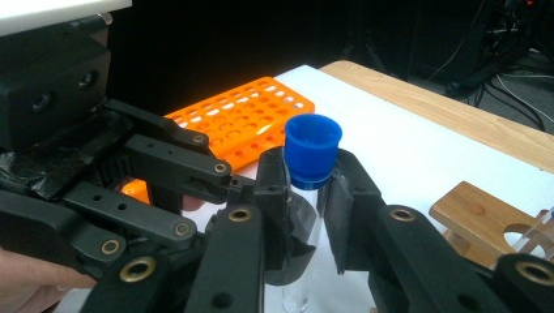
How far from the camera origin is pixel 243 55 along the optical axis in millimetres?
1102

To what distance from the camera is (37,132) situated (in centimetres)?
10.7

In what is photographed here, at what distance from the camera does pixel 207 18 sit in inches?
36.88

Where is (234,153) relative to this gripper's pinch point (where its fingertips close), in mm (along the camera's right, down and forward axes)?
(-59, -10, 230)

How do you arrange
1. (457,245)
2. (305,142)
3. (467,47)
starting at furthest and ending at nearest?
(467,47), (457,245), (305,142)

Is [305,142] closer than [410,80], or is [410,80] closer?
[305,142]

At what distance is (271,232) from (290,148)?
0.95 inches

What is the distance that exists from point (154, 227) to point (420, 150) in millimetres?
320

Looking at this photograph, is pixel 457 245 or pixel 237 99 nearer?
pixel 457 245

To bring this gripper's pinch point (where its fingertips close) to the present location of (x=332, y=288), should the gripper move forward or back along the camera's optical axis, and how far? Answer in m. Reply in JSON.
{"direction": "forward", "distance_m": 0.117}

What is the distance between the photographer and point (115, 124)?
0.130 metres

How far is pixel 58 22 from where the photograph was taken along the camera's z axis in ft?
0.350

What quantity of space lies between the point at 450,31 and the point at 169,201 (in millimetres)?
1487

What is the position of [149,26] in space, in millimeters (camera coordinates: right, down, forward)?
(-364, -372, 810)

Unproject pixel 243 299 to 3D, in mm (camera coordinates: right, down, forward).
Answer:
(-5, 22, 43)

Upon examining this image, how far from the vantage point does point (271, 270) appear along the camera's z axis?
3.39 inches

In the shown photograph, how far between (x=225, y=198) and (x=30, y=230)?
6.8 cm

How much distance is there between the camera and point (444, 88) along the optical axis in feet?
4.675

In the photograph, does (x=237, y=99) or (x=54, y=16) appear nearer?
(x=54, y=16)

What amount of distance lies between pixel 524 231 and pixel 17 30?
0.819 feet

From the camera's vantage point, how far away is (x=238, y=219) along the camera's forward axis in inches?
2.54

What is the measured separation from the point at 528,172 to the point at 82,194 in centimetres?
37.7

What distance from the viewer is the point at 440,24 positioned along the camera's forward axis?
124.4cm

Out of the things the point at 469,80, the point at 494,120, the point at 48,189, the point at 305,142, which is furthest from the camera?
the point at 469,80

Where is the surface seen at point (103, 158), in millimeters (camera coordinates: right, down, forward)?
(-74, 1, 121)

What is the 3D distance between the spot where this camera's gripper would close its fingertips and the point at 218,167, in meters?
0.039

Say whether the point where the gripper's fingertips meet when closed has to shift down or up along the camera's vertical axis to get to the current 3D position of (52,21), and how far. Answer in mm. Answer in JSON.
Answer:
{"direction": "up", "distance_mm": 56}
